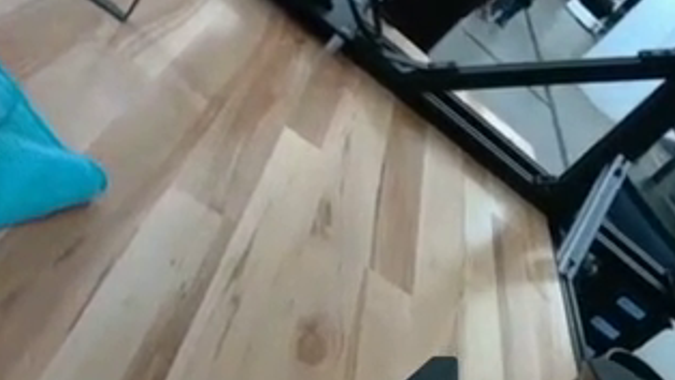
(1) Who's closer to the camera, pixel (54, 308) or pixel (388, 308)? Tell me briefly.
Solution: It looks like pixel (54, 308) is nearer.
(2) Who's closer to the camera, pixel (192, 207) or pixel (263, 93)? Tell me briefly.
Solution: It looks like pixel (192, 207) is nearer.
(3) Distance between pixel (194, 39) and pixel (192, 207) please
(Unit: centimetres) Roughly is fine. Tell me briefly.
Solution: Close to 19 cm.
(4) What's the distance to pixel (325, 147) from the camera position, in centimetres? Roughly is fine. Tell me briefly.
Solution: I'd say 57 cm.
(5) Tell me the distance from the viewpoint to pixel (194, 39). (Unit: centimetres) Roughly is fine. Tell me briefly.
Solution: Somewhere near 56 cm.
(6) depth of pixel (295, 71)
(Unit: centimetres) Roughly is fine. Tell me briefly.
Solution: I'd say 64 cm.
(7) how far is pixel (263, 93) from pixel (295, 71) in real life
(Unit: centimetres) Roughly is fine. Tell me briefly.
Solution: Straight line: 8 cm.
